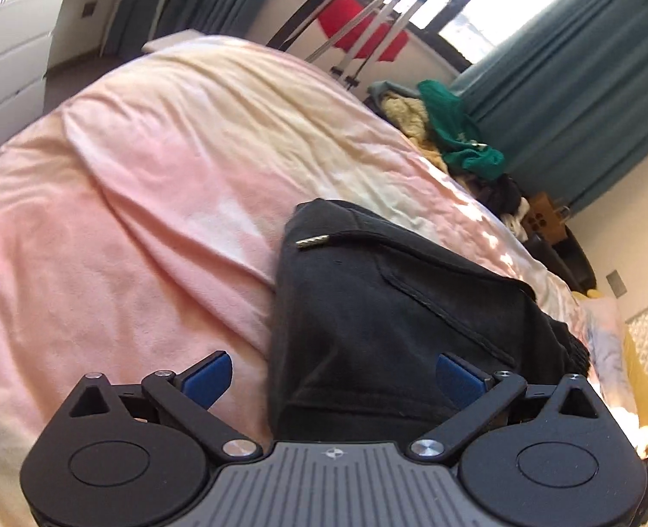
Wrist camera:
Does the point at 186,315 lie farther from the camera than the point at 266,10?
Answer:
no
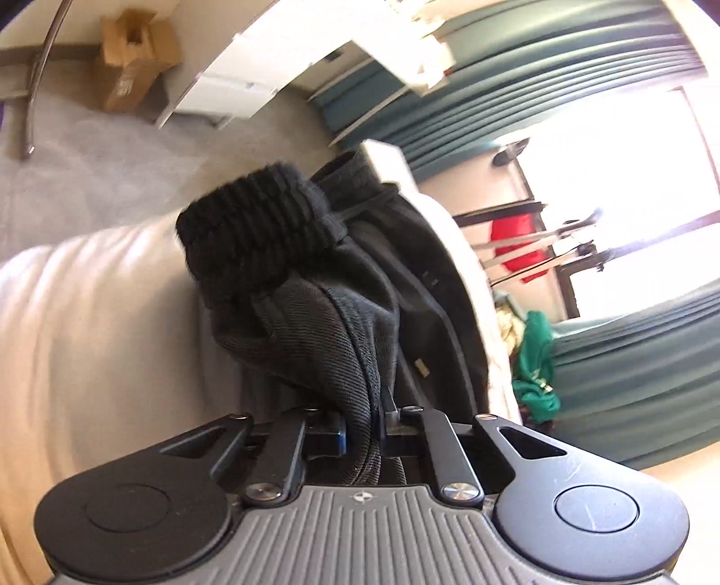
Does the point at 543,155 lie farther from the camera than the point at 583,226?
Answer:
yes
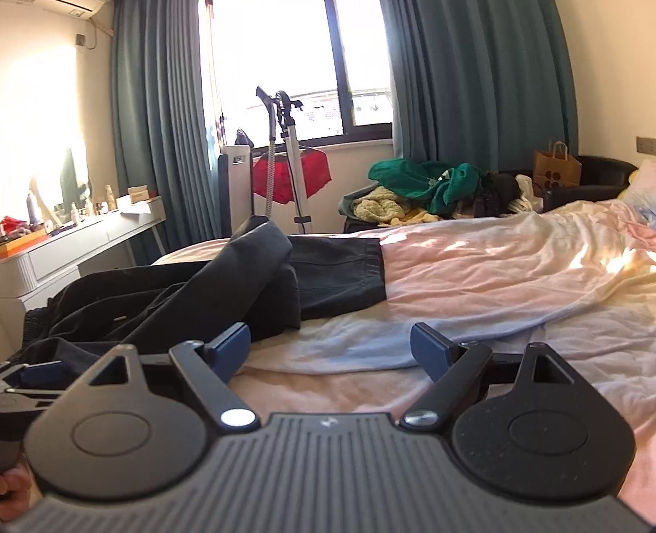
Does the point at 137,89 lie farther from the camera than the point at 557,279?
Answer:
yes
